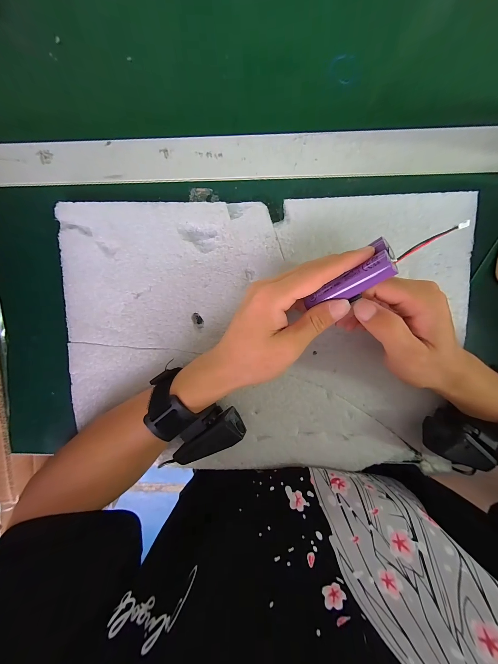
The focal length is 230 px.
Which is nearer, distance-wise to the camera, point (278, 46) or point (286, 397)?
point (286, 397)

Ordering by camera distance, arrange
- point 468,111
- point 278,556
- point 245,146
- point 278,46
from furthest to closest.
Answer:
point 278,46, point 468,111, point 245,146, point 278,556

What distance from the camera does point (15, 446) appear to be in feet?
0.893

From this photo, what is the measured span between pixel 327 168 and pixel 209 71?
2.235 feet

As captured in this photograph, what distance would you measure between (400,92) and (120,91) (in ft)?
2.164

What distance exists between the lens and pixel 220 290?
0.773 ft

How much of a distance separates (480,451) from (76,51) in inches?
35.45

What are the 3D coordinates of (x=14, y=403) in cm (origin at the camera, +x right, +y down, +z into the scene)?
(-27.6, 8.4, 27.0)

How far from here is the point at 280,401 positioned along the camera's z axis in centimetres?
24.3

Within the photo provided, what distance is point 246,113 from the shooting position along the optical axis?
68.0cm

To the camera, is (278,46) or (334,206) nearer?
(334,206)

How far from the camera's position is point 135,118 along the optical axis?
1.918 feet

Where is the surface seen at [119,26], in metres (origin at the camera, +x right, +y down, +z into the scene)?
(-0.278, -0.657, 0.493)

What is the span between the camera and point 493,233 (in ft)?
0.733

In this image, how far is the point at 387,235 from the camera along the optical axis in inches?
8.69

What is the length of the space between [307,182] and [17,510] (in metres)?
0.403

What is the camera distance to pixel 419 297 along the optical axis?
0.515ft

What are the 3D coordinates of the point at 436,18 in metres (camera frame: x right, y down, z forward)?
(0.362, -0.608, 0.444)

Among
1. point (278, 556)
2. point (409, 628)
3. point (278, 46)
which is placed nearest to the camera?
point (409, 628)

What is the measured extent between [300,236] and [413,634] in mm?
300

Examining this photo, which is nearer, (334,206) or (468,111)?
(334,206)

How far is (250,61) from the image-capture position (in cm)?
61.2

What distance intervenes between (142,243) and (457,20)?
2.360 feet
